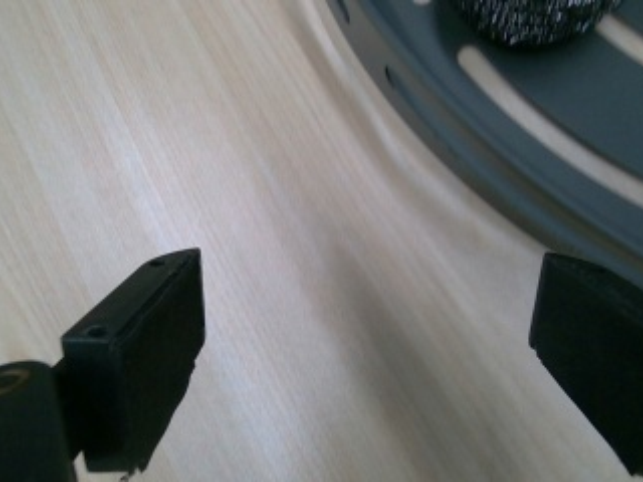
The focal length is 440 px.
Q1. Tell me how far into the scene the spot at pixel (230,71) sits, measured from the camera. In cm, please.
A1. Its depth is about 16.0 cm.

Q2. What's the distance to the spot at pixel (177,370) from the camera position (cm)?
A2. Roughly 8.2 cm.

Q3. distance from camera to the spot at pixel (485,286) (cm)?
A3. Approximately 14.2 cm.

